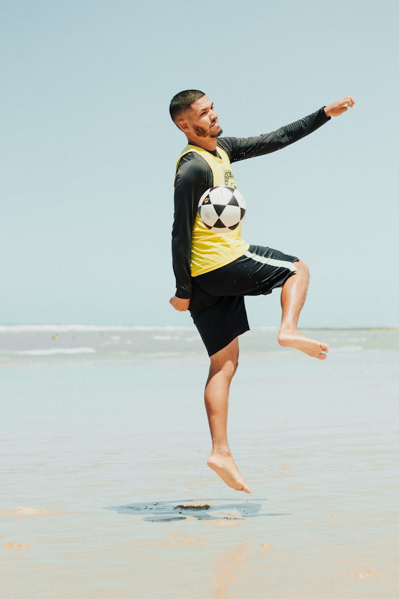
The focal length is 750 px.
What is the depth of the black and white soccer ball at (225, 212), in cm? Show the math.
Edges: (198, 208), (246, 208)
True span ~ 24.3 cm
Apparent span = 246 - 198 = 48 px
Depth = focal length * true span / apparent span = 750 * 24.3 / 48 = 379.7 cm
